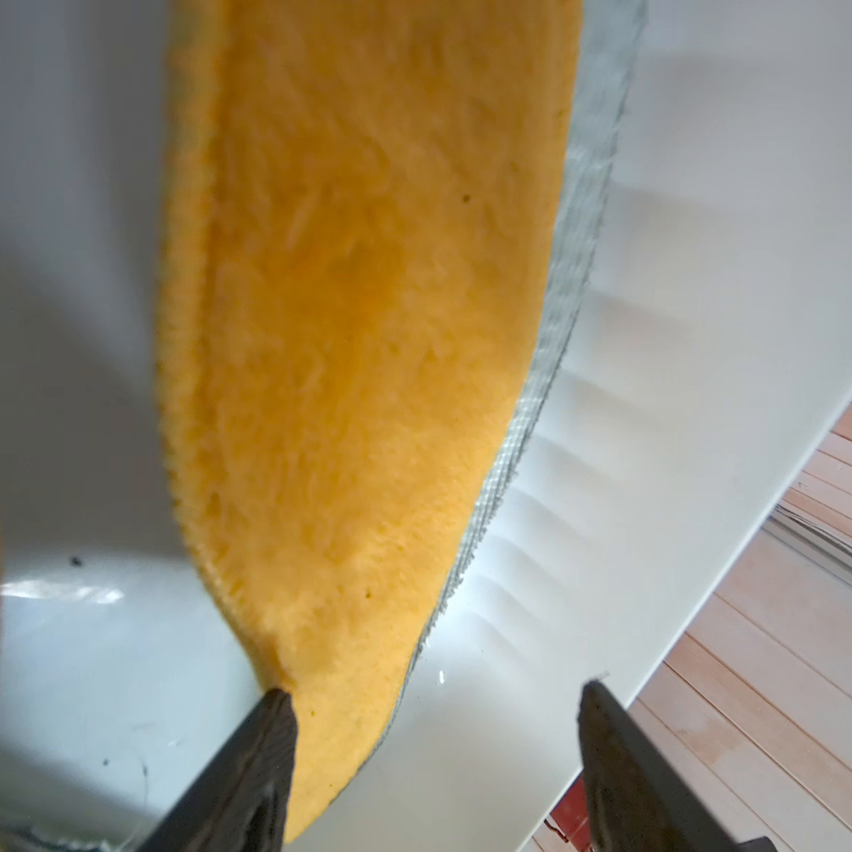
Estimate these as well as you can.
Before approaching the insole @ (x=301, y=507), how far must I move horizontally and vertically to be lined up?
A) right by 2.2 cm, down by 4.4 cm
B) left by 2.2 cm, down by 4.4 cm
C) left by 2.2 cm, up by 4.4 cm
D) right by 2.2 cm, up by 4.4 cm
Answer: C
